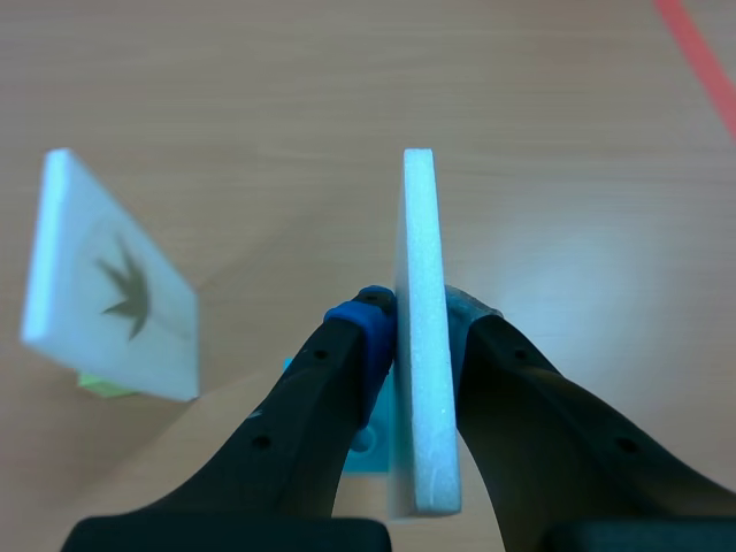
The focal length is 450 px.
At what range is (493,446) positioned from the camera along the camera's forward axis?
3.52 inches

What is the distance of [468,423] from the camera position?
3.92 inches

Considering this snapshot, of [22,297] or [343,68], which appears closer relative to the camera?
[22,297]

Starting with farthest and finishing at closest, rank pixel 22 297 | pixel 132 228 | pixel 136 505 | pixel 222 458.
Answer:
pixel 22 297 > pixel 136 505 > pixel 132 228 > pixel 222 458

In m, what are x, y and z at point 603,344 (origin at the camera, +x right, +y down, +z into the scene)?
(0.102, 0.026, 0.198)

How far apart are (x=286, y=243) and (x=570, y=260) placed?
0.138 meters

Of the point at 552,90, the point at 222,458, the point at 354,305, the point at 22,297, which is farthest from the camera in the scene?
the point at 552,90

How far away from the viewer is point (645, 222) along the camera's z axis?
8.98 inches

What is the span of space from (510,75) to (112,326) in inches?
10.28

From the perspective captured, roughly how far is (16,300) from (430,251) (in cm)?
21.1

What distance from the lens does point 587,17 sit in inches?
12.01

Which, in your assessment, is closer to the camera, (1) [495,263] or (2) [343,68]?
(1) [495,263]

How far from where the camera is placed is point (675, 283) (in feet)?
0.696

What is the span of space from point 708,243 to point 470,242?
0.119m

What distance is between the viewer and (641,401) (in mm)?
186

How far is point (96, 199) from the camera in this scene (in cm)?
12.3

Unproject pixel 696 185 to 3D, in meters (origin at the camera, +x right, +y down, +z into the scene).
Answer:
(0.173, -0.053, 0.239)

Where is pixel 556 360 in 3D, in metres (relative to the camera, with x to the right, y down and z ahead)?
(0.079, 0.033, 0.195)

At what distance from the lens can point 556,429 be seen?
70 millimetres

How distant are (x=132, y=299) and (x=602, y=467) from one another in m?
0.134

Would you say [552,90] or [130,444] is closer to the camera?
[130,444]

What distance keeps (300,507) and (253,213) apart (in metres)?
0.184

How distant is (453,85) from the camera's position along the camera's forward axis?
10.76 inches
